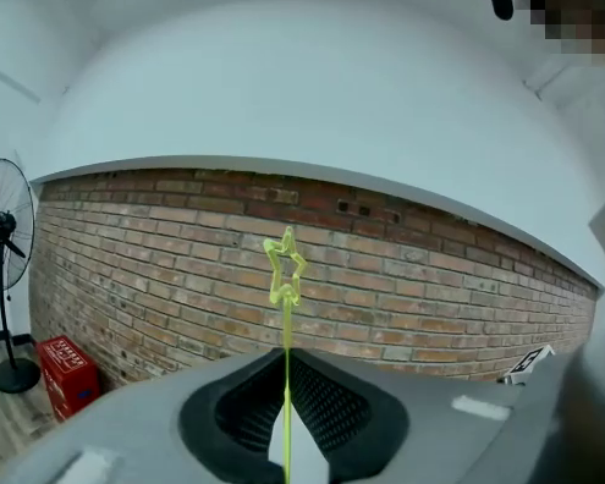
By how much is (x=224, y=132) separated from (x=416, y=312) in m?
0.857

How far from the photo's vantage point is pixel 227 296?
564 mm

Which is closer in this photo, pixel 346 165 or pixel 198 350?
pixel 346 165

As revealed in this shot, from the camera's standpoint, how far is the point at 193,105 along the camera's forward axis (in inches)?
20.16

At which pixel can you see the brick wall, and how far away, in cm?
(402, 295), 58.1 cm

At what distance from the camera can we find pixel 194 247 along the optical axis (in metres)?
0.586

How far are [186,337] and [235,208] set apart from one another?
19.97 inches

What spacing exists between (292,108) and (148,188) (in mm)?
650

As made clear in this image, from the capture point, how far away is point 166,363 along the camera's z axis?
0.512m

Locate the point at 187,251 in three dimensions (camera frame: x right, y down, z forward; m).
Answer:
(-0.409, 0.026, 0.584)

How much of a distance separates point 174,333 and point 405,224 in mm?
929

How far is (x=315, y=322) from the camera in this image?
56.0cm

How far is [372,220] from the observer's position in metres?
0.617

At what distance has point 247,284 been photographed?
57.2 cm

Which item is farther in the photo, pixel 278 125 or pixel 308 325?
pixel 308 325

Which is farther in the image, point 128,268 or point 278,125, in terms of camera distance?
point 128,268

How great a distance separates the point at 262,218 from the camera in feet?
1.994

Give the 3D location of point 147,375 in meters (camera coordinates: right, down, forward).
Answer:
(-0.650, 0.560, 0.496)
